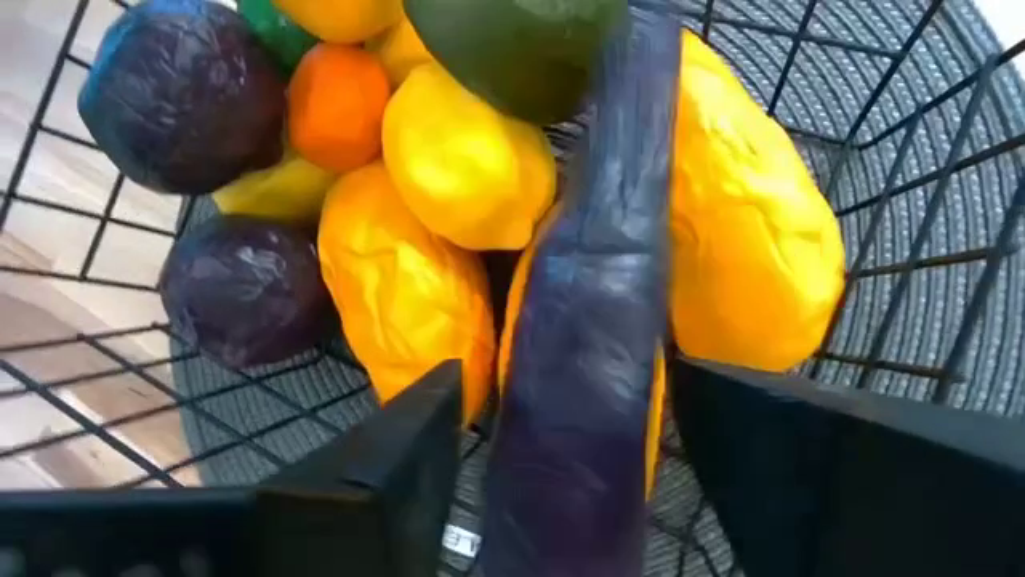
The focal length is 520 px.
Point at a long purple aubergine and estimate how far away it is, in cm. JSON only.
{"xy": [564, 512], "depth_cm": 9.7}
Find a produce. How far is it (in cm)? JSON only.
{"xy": [183, 90], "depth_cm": 15.6}
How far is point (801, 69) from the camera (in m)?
0.195
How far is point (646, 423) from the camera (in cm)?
9.8
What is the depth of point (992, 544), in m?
0.040
